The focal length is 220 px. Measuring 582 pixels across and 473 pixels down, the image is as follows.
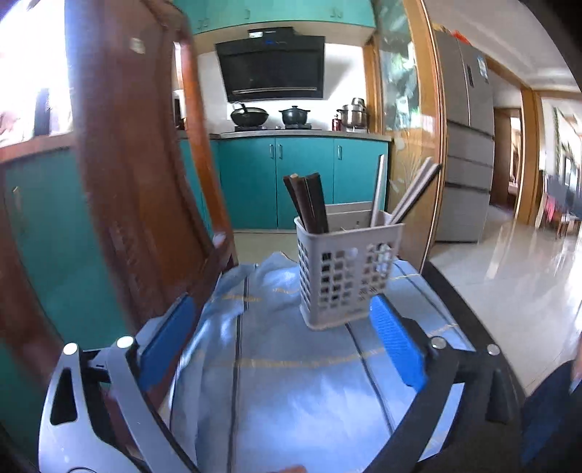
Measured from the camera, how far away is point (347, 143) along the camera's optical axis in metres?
1.423

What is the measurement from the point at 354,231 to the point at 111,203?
247mm

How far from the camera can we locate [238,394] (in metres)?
0.201

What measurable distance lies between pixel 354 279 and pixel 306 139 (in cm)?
136.9

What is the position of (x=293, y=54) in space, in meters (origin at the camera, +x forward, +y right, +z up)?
(1.351, 0.101, 1.437)

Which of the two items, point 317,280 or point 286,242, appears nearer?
point 317,280

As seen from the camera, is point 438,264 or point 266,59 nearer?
point 438,264

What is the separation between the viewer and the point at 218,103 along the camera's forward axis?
1.773m

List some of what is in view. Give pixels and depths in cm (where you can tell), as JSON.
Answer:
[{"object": "glass sliding door", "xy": [410, 146]}, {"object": "light blue cloth", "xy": [284, 364], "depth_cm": 24.5}, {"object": "grey perforated utensil basket", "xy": [346, 268], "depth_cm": 26.9}, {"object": "fridge", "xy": [468, 146]}]

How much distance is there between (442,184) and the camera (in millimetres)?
1011

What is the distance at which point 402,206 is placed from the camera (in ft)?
0.869

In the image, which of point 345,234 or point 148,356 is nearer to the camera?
point 148,356

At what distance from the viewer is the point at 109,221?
0.462 feet

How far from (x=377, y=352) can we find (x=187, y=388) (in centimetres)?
23.7

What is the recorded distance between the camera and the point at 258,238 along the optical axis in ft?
5.352

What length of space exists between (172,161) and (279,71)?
177.8cm

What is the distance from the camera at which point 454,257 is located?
4.182 ft

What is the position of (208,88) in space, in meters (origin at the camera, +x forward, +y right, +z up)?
(1.719, -0.692, 1.390)
